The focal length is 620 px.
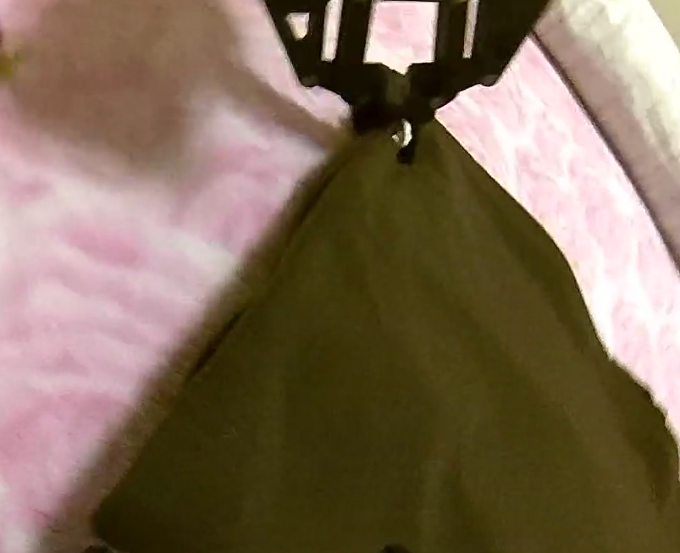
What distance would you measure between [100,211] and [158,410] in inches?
2.72

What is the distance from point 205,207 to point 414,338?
0.104 metres

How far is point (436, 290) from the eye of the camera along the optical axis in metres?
0.297

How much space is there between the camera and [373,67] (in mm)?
240

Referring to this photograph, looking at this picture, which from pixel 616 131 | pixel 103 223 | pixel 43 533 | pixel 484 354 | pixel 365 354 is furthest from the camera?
pixel 616 131

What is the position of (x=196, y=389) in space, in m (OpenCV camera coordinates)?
(-0.044, 0.034, 0.188)

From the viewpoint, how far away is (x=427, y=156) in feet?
1.097

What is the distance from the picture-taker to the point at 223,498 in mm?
173

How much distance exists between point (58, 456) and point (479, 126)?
1.262 feet

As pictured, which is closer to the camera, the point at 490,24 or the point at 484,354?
the point at 490,24

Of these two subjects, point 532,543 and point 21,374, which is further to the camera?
point 532,543

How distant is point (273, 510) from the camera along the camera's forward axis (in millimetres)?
183

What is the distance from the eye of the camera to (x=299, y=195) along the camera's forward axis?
270 mm

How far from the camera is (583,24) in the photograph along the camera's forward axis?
633 mm

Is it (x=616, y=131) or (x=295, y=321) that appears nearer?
(x=295, y=321)

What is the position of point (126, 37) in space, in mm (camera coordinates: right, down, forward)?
(-85, -106, 244)

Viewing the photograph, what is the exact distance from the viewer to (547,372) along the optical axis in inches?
13.63

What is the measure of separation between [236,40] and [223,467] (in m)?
0.212

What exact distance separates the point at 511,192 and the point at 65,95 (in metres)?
0.315

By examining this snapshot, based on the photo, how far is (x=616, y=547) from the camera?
1.108ft

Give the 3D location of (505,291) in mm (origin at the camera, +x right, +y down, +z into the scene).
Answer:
(93, 6, 346)

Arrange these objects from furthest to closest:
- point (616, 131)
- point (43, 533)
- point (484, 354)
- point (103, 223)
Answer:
point (616, 131)
point (484, 354)
point (103, 223)
point (43, 533)

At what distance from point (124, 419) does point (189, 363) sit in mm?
31
